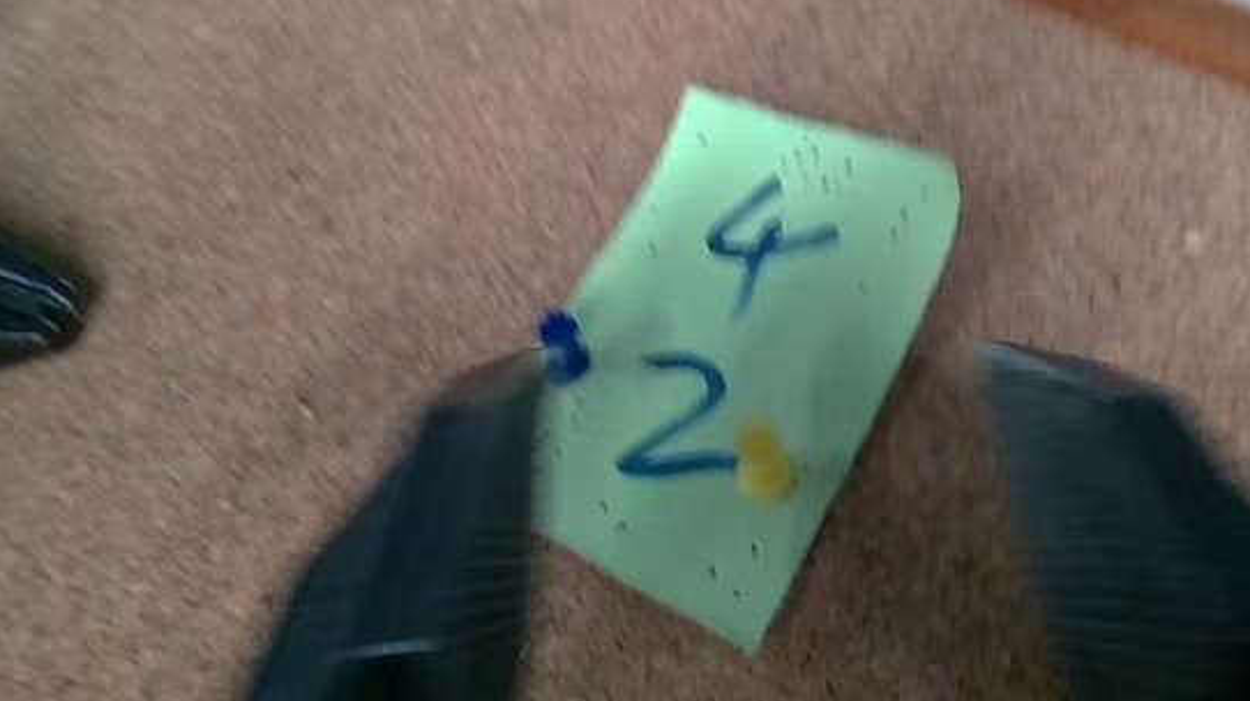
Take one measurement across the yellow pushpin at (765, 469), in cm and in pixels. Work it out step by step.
Real span ≈ 1.1 cm
Opposite edges: (765, 425), (765, 499)
Span in the image = 499 - 425 = 74 px
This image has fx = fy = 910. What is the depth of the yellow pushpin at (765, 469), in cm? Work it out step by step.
Depth = focal length · real span / span in the image = 910 · 1.1 / 74 = 13.5 cm
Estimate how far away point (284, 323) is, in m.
0.151
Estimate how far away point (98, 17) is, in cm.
19.4
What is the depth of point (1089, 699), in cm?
8.0
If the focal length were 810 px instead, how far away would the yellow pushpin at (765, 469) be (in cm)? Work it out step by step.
Depth = focal length · real span / span in the image = 810 · 1.1 / 74 = 12.0 cm
